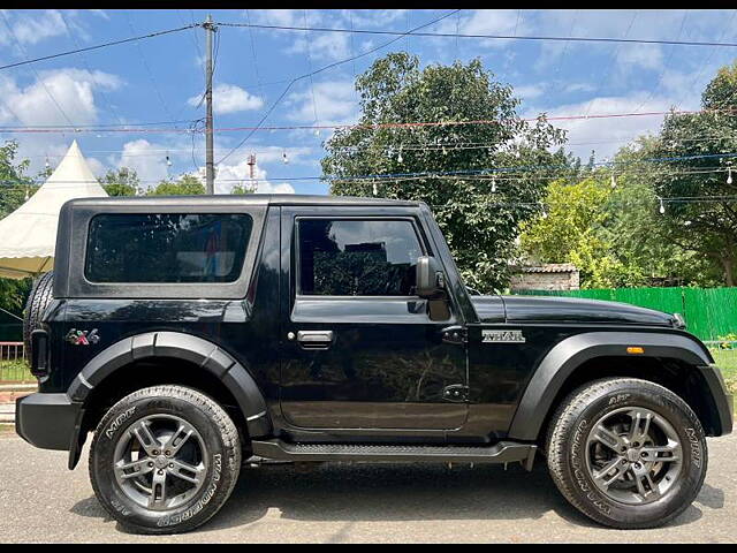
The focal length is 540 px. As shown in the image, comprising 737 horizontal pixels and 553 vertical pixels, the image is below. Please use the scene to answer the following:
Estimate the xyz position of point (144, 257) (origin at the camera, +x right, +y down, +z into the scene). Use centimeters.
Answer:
(-149, -13, 359)

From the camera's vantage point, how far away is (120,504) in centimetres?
339

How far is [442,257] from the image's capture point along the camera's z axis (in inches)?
141

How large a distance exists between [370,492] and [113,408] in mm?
1938

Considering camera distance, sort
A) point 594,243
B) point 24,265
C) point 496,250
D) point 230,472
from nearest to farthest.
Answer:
point 230,472, point 24,265, point 496,250, point 594,243

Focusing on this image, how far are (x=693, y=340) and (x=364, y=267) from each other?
2.25 metres

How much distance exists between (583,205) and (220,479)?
1194 inches

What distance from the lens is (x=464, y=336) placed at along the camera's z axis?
3.48m

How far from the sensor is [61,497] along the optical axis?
13.3 feet

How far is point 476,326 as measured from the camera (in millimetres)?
3498

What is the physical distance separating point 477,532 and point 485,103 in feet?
47.2

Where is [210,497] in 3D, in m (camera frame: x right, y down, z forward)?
(-0.99, 1.38, 3.38)

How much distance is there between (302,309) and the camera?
3498 millimetres

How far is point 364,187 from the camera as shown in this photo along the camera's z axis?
17.2 meters

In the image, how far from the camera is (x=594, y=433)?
3.43 meters

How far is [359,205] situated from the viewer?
12.0 ft

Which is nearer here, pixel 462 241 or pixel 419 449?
pixel 419 449

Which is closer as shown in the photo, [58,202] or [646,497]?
[646,497]

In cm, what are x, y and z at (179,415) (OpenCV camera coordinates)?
(-121, 88, 344)

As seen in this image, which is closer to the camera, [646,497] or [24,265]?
[646,497]

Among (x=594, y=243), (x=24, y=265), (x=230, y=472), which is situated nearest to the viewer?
(x=230, y=472)

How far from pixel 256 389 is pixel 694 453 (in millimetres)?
2814

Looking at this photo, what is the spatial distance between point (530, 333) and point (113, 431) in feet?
8.98
